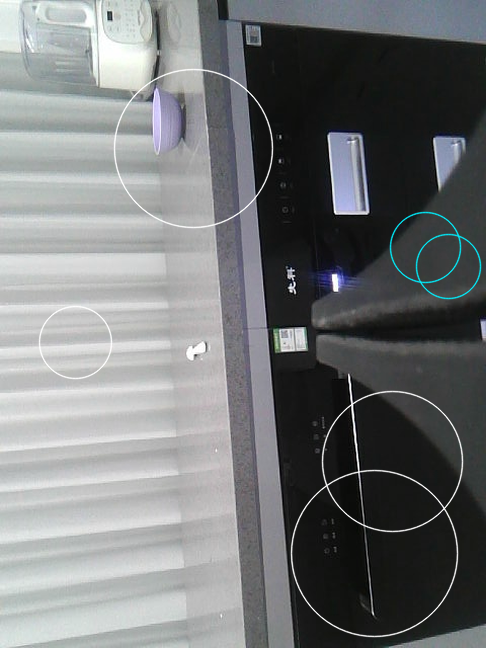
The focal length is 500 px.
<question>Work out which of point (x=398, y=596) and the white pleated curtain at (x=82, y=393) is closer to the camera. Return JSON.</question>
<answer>{"answer": "point (x=398, y=596)"}</answer>
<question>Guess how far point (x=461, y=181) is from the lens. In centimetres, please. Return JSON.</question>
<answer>{"answer_cm": 6.4}</answer>
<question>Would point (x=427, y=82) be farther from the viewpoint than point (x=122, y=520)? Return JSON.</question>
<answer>{"answer": false}</answer>
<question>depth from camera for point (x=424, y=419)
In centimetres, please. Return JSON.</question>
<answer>{"answer_cm": 7.4}</answer>
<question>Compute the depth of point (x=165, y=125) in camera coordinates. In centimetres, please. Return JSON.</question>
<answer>{"answer_cm": 105.5}</answer>
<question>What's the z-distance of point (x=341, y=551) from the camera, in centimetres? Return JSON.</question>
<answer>{"answer_cm": 89.3}</answer>
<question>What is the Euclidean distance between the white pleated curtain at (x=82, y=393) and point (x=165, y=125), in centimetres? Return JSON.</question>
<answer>{"answer_cm": 76.0}</answer>
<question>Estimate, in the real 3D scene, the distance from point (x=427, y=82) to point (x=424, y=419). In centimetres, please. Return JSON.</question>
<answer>{"answer_cm": 117.5}</answer>
